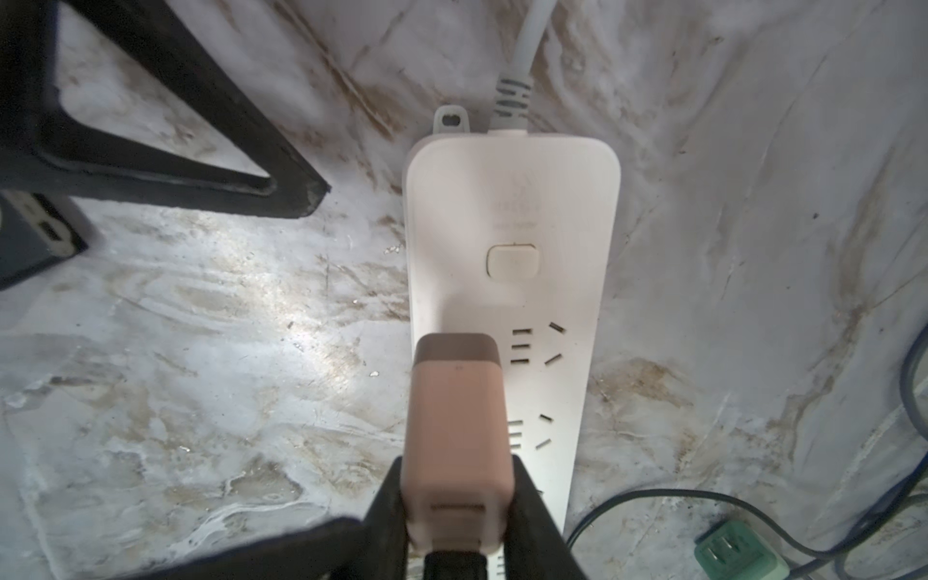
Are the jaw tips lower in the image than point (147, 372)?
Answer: yes
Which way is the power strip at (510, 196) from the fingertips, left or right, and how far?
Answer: right: 1.5 cm
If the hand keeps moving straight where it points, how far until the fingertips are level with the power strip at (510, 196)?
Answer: approx. 3.8 cm
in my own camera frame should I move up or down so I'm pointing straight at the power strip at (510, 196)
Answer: up
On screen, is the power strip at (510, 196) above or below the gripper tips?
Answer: above
